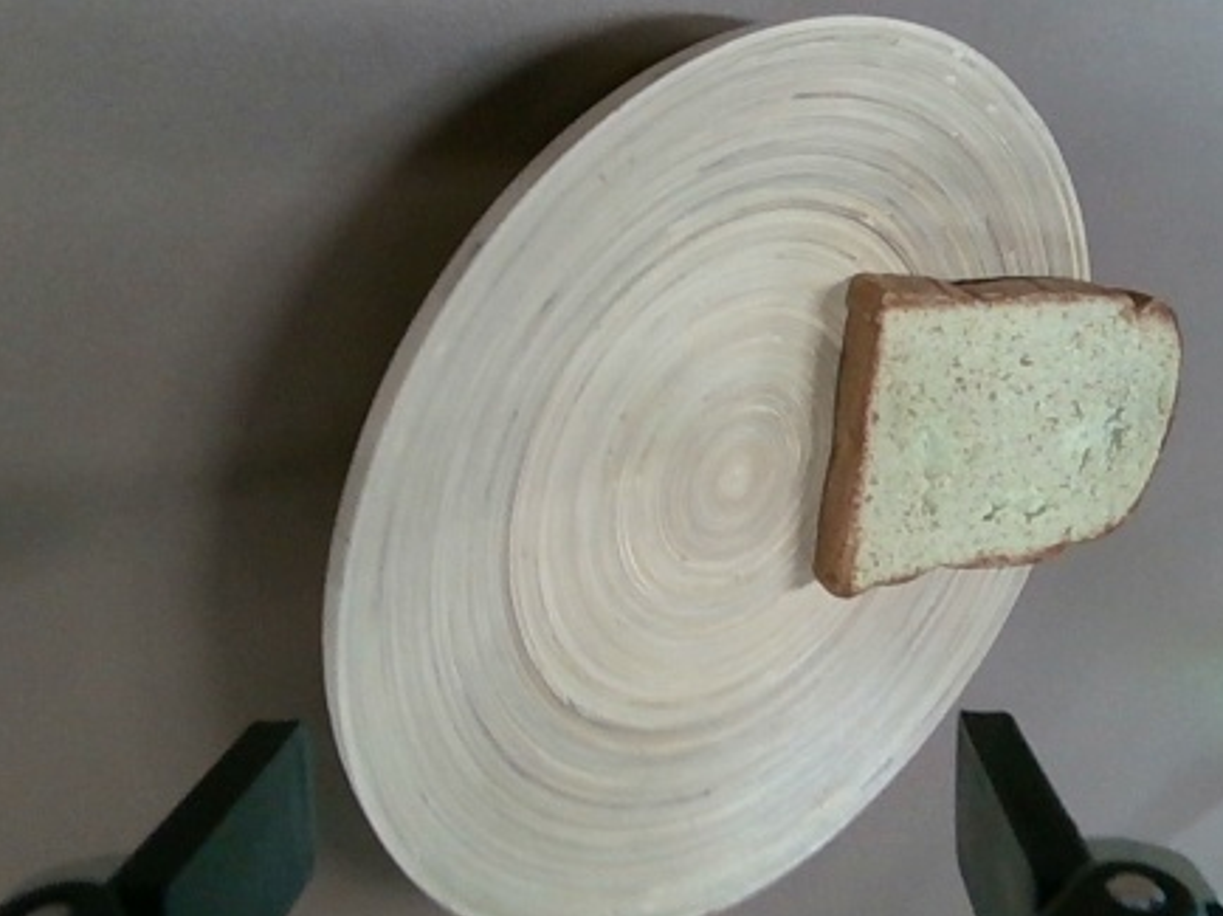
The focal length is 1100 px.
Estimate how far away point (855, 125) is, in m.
0.33
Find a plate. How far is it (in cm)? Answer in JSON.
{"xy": [643, 539], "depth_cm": 34.6}
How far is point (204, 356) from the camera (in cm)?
25.3
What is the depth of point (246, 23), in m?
0.24
